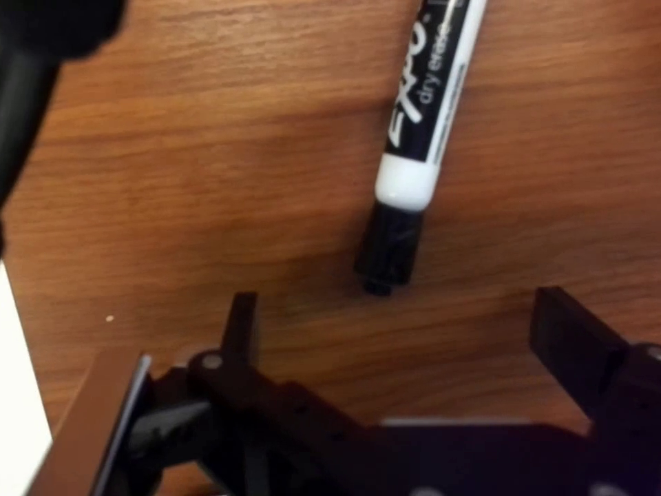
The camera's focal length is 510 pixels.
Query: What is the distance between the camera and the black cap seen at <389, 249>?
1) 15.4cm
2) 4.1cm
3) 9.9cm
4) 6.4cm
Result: 1)
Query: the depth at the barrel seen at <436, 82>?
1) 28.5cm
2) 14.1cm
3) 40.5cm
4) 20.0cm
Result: 2)
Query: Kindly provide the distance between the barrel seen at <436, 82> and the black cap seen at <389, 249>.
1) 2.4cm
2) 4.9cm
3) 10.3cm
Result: 2)
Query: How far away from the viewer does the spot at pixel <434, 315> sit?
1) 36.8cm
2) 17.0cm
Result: 2)
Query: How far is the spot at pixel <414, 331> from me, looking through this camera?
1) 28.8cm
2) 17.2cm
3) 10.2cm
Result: 2)
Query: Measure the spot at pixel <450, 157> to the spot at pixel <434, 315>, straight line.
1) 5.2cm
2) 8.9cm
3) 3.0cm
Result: 1)
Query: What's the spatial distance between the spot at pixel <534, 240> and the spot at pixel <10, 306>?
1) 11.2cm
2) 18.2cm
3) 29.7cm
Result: 2)
